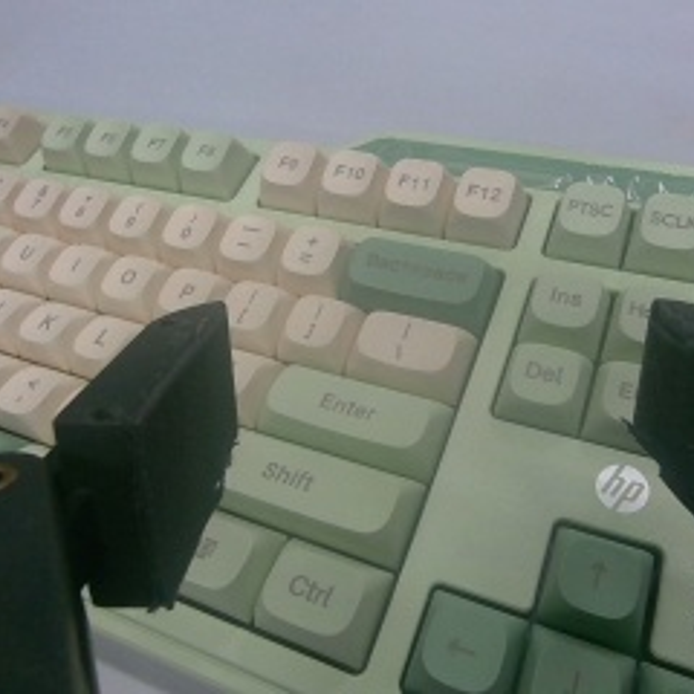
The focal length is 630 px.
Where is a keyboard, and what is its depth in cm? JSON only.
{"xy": [455, 545], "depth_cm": 12.2}
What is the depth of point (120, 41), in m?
0.323
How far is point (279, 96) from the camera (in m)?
0.271
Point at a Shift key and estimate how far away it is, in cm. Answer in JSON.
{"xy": [348, 507], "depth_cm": 12.3}
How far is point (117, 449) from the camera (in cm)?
6.7
